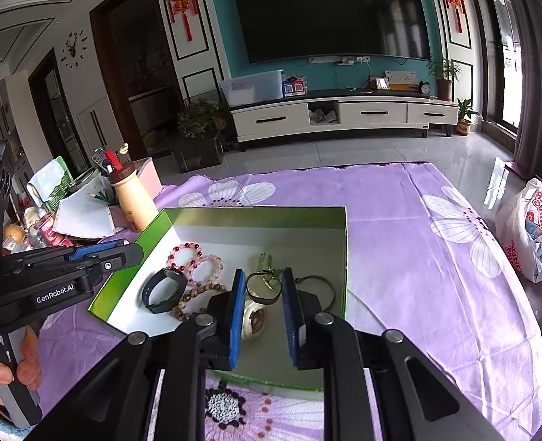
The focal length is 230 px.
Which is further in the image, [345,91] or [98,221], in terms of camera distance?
[345,91]

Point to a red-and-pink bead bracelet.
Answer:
(186, 256)

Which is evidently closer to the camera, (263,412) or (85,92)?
(263,412)

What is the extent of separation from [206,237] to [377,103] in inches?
68.94

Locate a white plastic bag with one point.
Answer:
(530,228)

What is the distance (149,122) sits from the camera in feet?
9.168

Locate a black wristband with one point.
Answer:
[164, 290]

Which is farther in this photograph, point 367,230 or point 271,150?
point 271,150

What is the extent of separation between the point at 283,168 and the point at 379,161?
2.199 ft

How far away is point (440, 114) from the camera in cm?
144.3

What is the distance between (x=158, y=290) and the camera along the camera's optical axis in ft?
0.976

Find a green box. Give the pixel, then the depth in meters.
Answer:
[261,217], 0.304 meters

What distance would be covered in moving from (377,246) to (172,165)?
214.9 cm

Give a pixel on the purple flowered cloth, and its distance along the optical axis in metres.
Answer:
[399,236], 0.305 metres

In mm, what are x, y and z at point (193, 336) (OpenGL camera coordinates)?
(-26, -39, -67)

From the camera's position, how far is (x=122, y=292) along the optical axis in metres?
0.252

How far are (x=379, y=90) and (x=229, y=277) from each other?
77.61 inches

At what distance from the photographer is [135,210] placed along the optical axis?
405 millimetres

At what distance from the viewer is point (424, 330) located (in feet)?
0.622

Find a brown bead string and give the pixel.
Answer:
[194, 299]

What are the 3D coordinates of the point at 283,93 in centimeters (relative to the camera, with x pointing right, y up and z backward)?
(10.1, 99.7, -161.6)

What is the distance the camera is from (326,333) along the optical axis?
2.85 inches

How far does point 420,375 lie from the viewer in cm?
4.9
